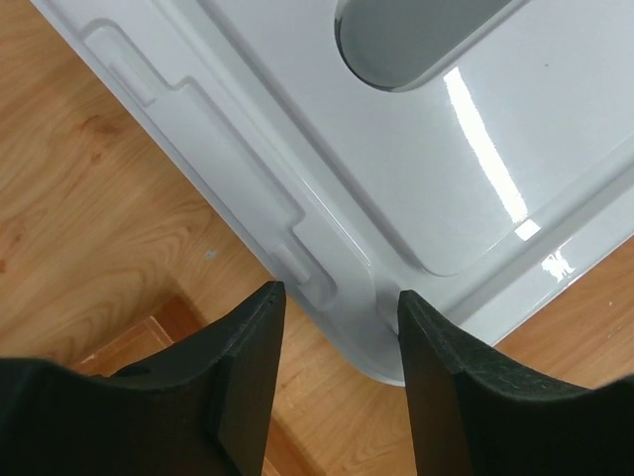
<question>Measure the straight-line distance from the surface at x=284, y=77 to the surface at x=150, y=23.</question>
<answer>It comes to 4.3 centimetres.</answer>
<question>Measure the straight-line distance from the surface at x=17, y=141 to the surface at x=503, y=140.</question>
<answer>It comes to 29.1 centimetres.</answer>
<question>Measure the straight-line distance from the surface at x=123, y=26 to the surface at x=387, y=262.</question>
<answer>It comes to 11.0 centimetres.</answer>
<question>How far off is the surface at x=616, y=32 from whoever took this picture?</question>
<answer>It's roughly 13.3 centimetres from the lens.</answer>
